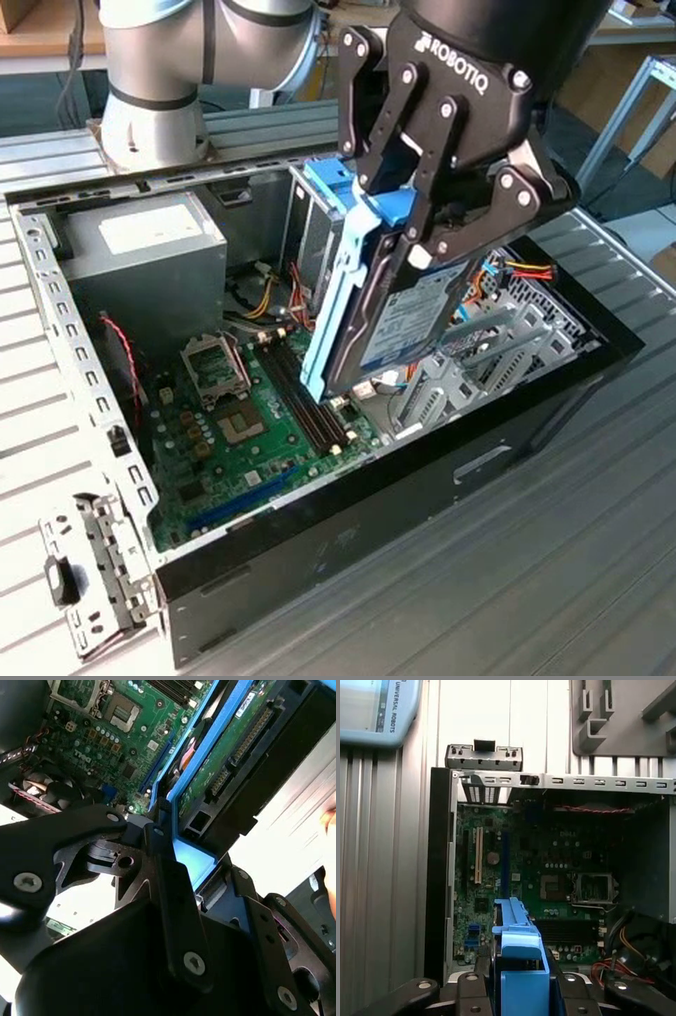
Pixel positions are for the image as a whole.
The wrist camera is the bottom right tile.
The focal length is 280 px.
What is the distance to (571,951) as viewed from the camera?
0.43 m

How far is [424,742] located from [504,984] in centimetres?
42.6

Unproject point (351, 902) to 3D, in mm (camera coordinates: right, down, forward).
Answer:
(-249, 86, 427)

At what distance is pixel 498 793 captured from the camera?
0.36m

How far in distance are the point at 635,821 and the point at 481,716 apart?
293 mm

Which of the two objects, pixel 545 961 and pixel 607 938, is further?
pixel 607 938

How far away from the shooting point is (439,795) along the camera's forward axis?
0.901 feet

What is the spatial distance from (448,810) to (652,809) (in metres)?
0.24

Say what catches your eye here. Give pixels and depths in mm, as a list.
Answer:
- blue carrier (519, 954): 123 mm

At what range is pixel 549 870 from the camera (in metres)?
0.43

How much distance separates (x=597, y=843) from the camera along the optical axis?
0.44m

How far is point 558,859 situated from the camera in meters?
0.44

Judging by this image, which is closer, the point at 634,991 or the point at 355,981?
the point at 634,991

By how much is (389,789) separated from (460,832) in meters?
0.14

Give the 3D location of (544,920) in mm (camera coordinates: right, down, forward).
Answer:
(56, 111, 426)

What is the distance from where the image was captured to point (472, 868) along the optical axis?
1.368 ft

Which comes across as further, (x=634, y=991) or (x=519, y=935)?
(x=519, y=935)

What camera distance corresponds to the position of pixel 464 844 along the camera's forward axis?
425 mm
